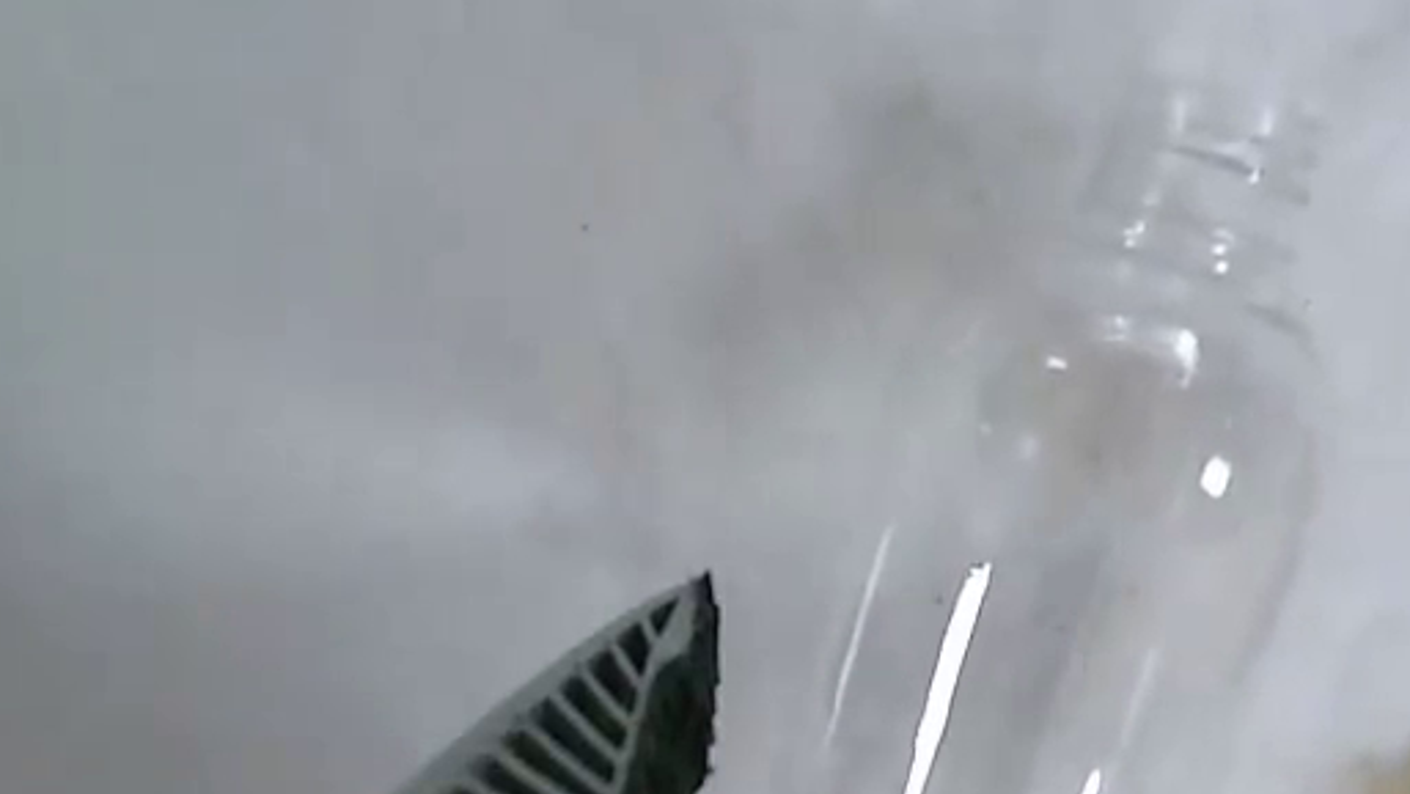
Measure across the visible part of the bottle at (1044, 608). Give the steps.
Real span ≈ 4.5 cm
Edge pixels: (873, 549), (1239, 676)
Span in the image = √((1239 - 873)² + (676 - 549)²) = 387 px
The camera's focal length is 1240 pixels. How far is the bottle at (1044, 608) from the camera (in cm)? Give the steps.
Distance = focal length · real span / span in the image = 1240 · 4.5 / 387 = 14.4 cm
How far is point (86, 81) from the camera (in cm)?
13.1
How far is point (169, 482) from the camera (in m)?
0.141
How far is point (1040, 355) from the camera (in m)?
0.136
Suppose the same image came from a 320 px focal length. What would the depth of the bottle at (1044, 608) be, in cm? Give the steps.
Distance = focal length · real span / span in the image = 320 · 4.5 / 387 = 3.7 cm
